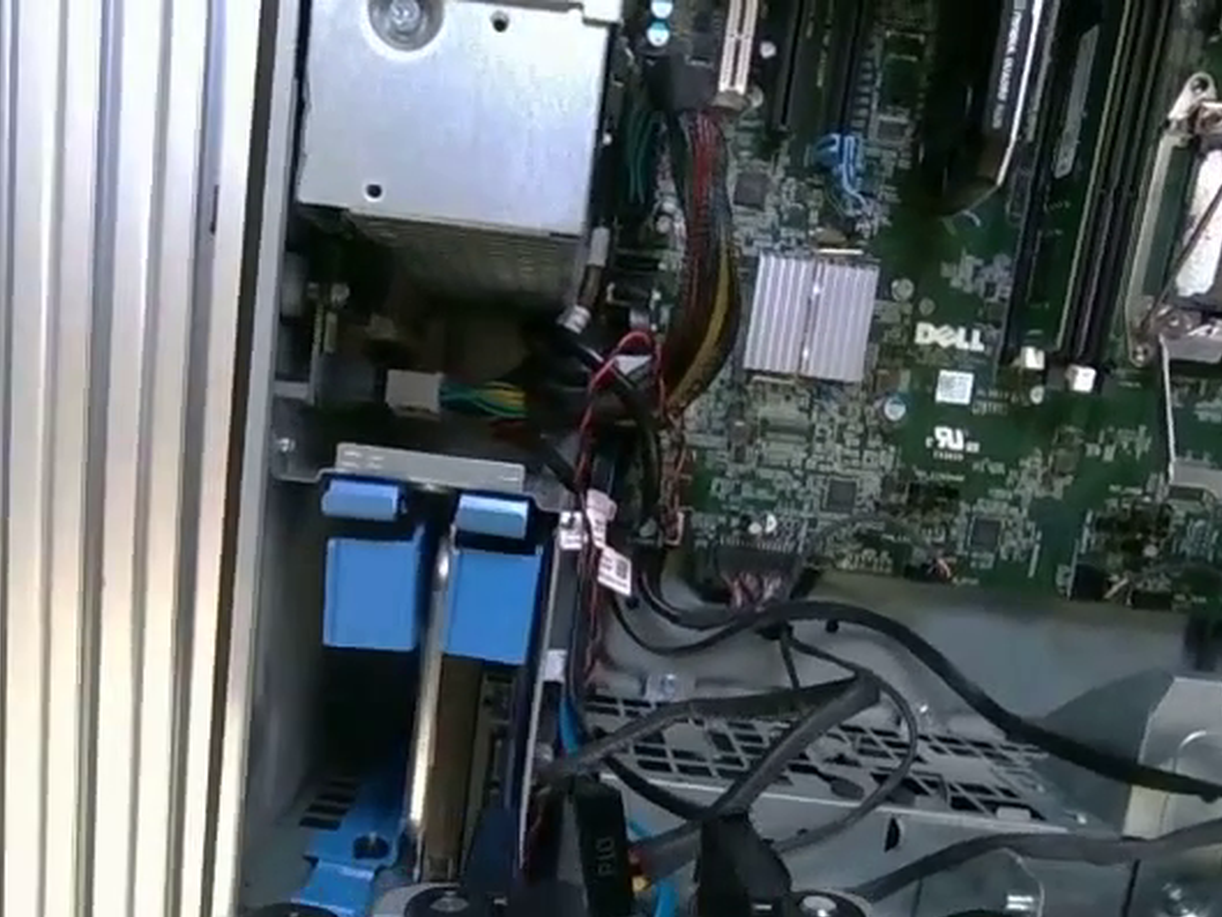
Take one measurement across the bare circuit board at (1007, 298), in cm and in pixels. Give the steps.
Physical size ~ 17.1 cm
Edge pixels: (970, 582), (1035, 97)
Size in pixels = sqrt((1035 - 970)**2 + (582 - 97)**2) = 489 px
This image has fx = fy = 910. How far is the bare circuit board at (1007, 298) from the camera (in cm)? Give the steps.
Distance = focal length * physical size / size in pixels = 910 * 17.1 / 489 = 31.8 cm
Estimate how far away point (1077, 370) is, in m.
0.319
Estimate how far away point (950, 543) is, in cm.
34.8
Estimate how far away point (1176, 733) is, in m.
0.273
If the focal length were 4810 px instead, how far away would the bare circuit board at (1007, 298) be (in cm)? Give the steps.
Distance = focal length * physical size / size in pixels = 4810 * 17.1 / 489 = 168.2 cm
